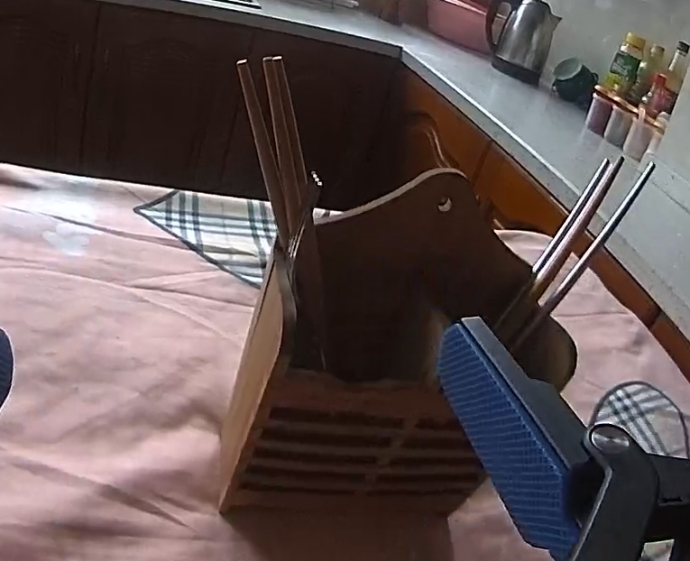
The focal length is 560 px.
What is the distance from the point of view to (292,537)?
278 mm

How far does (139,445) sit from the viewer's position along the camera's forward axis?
0.286 metres

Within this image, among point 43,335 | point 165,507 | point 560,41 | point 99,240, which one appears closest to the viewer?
point 165,507

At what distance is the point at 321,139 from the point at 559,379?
3.814 feet

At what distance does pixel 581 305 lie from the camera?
1.870 feet

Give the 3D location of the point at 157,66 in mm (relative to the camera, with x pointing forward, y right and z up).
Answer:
(1123, -411, 474)

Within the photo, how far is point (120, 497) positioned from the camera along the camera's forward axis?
0.255 m

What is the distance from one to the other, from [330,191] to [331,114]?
21.1 cm

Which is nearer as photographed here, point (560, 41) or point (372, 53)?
point (372, 53)

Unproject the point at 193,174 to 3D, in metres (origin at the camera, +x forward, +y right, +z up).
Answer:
(1.313, -0.370, 0.258)

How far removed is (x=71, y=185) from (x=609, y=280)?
25.03 inches

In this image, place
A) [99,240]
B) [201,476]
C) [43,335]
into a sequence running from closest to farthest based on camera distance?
[201,476] → [43,335] → [99,240]

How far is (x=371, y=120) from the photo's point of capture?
1.335 meters

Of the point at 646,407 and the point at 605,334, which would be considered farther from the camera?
the point at 605,334

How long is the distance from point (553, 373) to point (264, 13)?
43.64 inches

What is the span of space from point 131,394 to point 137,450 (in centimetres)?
4.0

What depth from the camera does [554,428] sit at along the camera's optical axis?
0.085 meters

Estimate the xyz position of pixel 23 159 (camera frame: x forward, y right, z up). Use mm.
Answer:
(1162, -771, 275)

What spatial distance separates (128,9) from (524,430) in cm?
121.1

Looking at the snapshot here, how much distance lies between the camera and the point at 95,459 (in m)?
0.266

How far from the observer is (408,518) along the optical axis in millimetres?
310

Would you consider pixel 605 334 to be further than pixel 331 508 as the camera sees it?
Yes

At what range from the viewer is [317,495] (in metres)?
0.277
